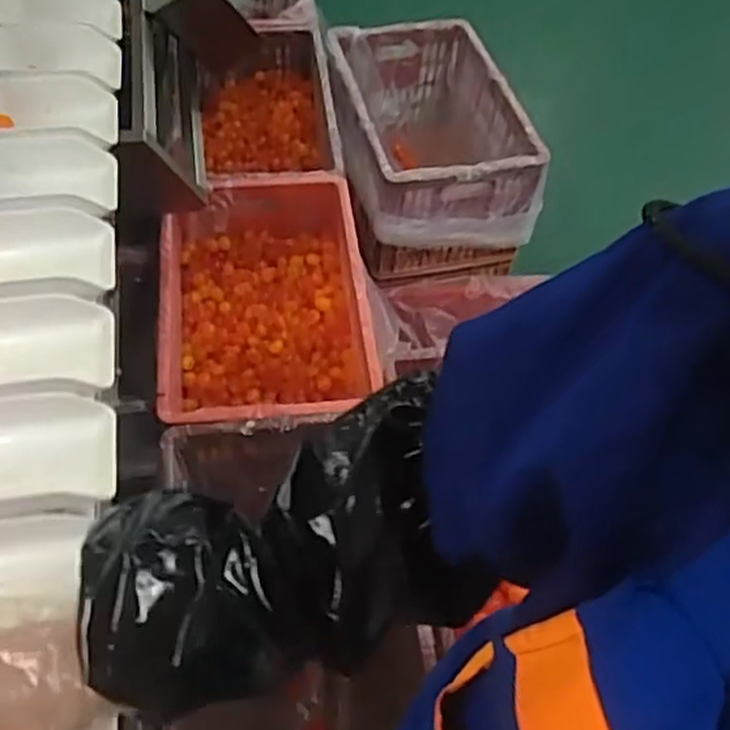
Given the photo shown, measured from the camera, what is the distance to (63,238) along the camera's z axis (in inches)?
28.07

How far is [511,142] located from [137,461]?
2.975 feet

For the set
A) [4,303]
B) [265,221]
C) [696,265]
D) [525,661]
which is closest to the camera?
[696,265]

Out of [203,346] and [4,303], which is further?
[203,346]

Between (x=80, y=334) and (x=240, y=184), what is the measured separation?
2.200 feet

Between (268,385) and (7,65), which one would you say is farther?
(268,385)

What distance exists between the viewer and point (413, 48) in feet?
5.352

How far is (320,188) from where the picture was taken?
1326 mm

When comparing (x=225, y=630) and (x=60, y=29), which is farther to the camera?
(x=60, y=29)

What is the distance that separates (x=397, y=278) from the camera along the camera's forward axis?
1.533 meters

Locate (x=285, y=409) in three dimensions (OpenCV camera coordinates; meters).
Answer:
(-0.106, 0.059, 1.028)

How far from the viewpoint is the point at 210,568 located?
15.49 inches

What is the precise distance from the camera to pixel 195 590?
38.6 centimetres

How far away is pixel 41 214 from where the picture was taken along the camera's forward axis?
0.703 m

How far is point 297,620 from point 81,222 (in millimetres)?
478

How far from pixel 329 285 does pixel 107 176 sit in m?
0.536

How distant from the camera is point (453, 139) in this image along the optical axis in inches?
65.26

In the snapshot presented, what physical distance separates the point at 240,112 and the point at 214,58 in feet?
0.434

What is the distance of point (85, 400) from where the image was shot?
61.5 cm

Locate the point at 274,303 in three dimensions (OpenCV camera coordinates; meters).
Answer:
(-0.143, -0.097, 1.229)

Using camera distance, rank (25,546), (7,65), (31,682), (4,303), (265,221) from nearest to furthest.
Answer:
(31,682) < (25,546) < (4,303) < (7,65) < (265,221)

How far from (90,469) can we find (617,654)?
0.482 meters

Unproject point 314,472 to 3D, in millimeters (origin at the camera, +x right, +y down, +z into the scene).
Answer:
(-28, 58, 419)
